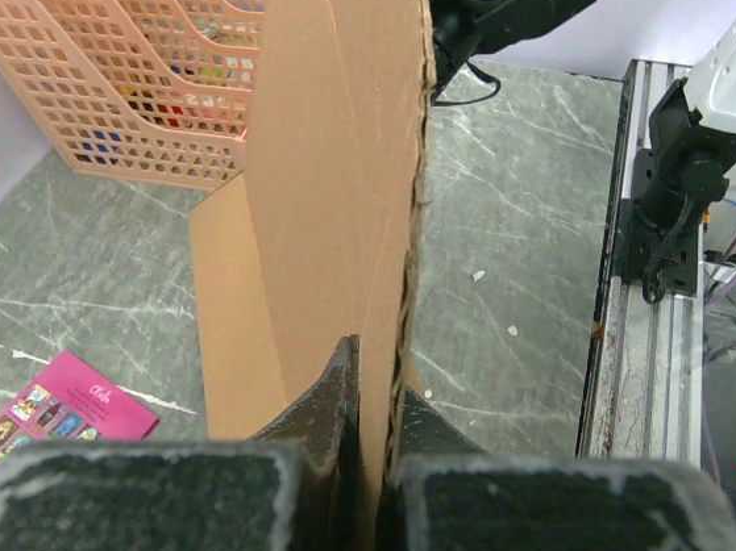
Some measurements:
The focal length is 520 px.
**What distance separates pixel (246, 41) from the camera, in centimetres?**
72.8

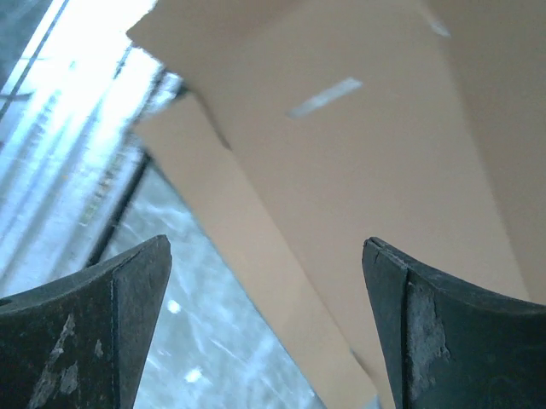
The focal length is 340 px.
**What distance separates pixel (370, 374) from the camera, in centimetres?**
38.2

